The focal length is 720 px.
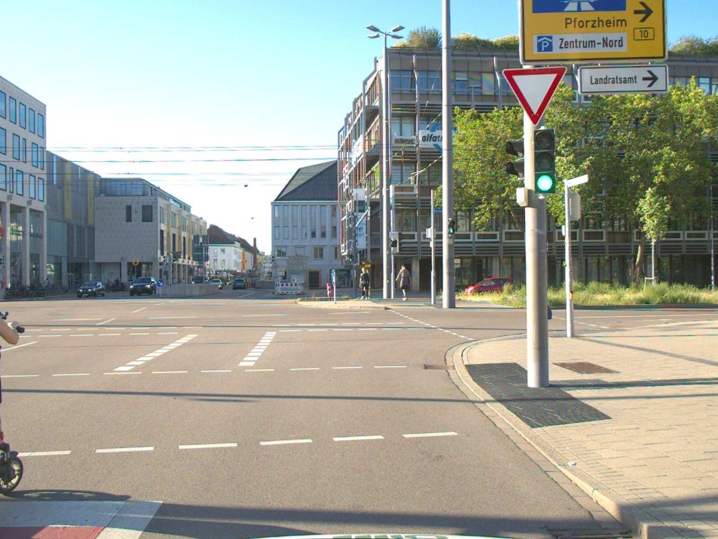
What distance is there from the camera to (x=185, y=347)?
14.8 metres

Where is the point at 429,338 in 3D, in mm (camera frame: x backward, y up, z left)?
(-16821, -1528, -1635)

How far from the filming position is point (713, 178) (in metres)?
59.1

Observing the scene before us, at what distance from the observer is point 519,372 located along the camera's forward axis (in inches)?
433

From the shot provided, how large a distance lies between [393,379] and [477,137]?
46796 millimetres

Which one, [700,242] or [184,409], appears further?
[700,242]

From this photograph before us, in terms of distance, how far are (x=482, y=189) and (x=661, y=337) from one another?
136ft

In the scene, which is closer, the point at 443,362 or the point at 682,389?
the point at 682,389

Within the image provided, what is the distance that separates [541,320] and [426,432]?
1652 cm

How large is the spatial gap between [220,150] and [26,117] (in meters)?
56.6

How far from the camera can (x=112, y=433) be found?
22.6 feet

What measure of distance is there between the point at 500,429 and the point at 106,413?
4.14 m

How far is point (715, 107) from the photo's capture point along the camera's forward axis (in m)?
55.0

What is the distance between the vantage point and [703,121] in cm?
5359

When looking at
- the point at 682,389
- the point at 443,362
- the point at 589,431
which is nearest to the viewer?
the point at 589,431

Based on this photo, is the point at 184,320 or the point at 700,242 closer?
the point at 184,320

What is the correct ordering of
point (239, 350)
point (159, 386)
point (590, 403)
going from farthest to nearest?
1. point (239, 350)
2. point (159, 386)
3. point (590, 403)

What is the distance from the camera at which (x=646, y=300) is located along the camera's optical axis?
28.7 meters

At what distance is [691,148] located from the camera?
58568 millimetres

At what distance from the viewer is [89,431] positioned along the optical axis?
271 inches

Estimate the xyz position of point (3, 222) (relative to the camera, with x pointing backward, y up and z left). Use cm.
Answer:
(-7348, 461, 3624)

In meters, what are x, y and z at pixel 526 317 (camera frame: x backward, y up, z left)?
(-23.72, -1.49, -5.45)

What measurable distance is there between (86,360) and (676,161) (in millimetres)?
50162
